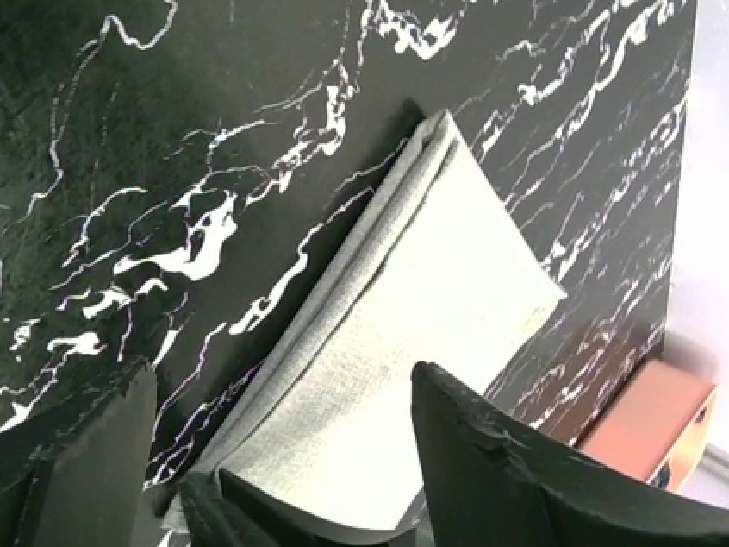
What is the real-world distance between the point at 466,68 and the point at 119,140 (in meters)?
0.196

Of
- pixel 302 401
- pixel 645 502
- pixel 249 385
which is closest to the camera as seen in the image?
pixel 645 502

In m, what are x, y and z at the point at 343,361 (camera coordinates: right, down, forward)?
(-0.012, 0.049, 0.376)

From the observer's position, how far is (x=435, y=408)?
12.0cm

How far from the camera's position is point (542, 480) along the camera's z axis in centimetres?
8.2

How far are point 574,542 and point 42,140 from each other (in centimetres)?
19.9

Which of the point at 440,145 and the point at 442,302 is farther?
the point at 442,302

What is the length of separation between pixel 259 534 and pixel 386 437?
0.181 m

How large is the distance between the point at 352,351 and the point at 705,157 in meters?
0.434

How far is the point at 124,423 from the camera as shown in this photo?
0.362ft

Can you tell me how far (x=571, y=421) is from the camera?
767 mm

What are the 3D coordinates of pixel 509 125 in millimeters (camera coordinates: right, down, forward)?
(85, -87, 408)

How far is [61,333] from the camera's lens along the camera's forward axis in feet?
0.786

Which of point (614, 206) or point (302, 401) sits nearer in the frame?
point (302, 401)

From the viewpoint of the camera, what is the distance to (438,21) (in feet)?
1.058

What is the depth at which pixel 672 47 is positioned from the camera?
0.530 m

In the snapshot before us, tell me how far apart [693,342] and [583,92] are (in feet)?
1.737

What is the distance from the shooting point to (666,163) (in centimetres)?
62.6

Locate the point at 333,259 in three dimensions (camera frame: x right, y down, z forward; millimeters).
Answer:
(-16, -7, 339)

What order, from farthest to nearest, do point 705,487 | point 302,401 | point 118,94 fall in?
point 705,487
point 302,401
point 118,94

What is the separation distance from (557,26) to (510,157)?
3.07 inches

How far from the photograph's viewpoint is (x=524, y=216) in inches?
18.57

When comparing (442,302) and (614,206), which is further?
(614,206)
